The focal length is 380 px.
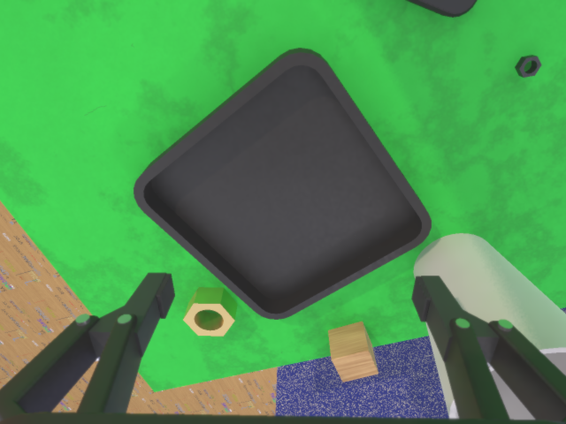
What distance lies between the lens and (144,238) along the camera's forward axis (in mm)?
256

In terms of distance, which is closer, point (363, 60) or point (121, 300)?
point (363, 60)

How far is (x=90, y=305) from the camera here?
0.287 meters

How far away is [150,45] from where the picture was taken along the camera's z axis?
19.4cm

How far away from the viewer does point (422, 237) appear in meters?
0.231

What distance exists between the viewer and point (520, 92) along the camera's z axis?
202 millimetres

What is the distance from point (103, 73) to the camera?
0.662 feet

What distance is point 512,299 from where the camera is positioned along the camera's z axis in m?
0.185

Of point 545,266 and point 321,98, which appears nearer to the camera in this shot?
point 321,98

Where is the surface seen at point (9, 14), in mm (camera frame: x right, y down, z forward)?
(-135, -97, 188)

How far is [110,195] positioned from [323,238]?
139 mm

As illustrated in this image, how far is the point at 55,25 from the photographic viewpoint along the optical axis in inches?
7.49

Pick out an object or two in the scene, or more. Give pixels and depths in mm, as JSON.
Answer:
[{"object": "nut", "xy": [207, 319], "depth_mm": 283}, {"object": "tray", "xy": [285, 190], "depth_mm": 232}, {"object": "cube", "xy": [352, 352], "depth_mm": 272}, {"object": "cup", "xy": [529, 312], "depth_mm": 175}]

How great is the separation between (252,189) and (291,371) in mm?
607

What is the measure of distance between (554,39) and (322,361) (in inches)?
26.41

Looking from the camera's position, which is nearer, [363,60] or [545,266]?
[363,60]

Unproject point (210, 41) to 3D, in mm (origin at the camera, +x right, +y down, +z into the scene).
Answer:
(-37, -87, 193)

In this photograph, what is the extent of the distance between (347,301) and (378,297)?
23 mm
